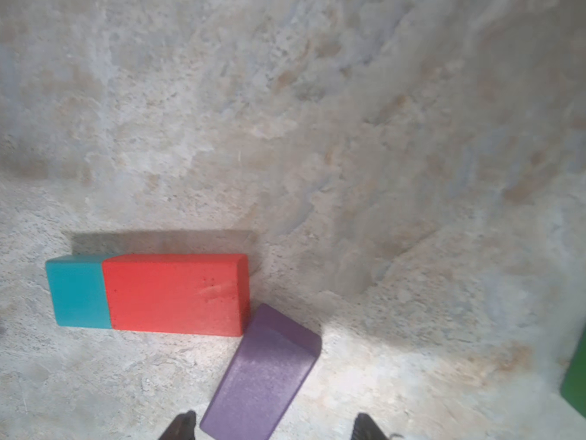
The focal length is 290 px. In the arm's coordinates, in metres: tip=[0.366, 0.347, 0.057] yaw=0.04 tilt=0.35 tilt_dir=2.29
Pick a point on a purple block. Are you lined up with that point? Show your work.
Purple block: at (279, 349)
Going straight down, the gripper lands at: (287, 380)
Error right in the image ≈ -0.003 m
Error up in the image ≈ 0.012 m
Image right, in the arm's axes = (cos(yaw), sin(yaw)) = (cos(0.04), sin(0.04)) = (0.999, 0.040)
Image up, in the arm's axes = (-sin(yaw), cos(yaw)) = (-0.040, 0.999)
Move = error right · image right + error up · image up = -0.003 · (0.999, 0.040) + 0.012 · (-0.040, 0.999) = (-0.003, 0.012) m
New position = tip + move = (0.366, 0.347) + (-0.003, 0.012) = (0.363, 0.359) m
Length of the move = √((-0.003)² + 0.012²) = 0.012 m
Lined up (within 0.02 m)? 0.012 < 0.02, so yes
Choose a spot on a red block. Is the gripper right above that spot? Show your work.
Red block: at (169, 293)
Going straight down, the gripper lands at: (287, 380)
Error right in the image ≈ -0.049 m
Error up in the image ≈ 0.031 m
Image right, in the arm's axes = (cos(yaw), sin(yaw)) = (cos(0.04), sin(0.04)) = (0.999, 0.040)
Image up, in the arm's axes = (-sin(yaw), cos(yaw)) = (-0.040, 0.999)
Move = error right · image right + error up · image up = -0.049 · (0.999, 0.040) + 0.031 · (-0.040, 0.999) = (-0.050, 0.029) m
New position = tip + move = (0.366, 0.347) + (-0.050, 0.029) = (0.316, 0.376) m
Length of the move = √((-0.050)² + 0.029²) = 0.058 m
Lined up (within 0.02 m)? 0.058 ≥ 0.02, so no
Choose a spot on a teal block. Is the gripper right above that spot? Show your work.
Teal block: at (74, 272)
Going straight down, the gripper lands at: (287, 380)
Error right in the image ≈ -0.095 m
Error up in the image ≈ 0.037 m
Image right, in the arm's axes = (cos(yaw), sin(yaw)) = (cos(0.04), sin(0.04)) = (0.999, 0.040)
Image up, in the arm's axes = (-sin(yaw), cos(yaw)) = (-0.040, 0.999)
Move = error right · image right + error up · image up = -0.095 · (0.999, 0.040) + 0.037 · (-0.040, 0.999) = (-0.096, 0.033) m
New position = tip + move = (0.366, 0.347) + (-0.096, 0.033) = (0.270, 0.380) m
Length of the move = √((-0.096)² + 0.033²) = 0.102 m
Lined up (within 0.02 m)? 0.102 ≥ 0.02, so no
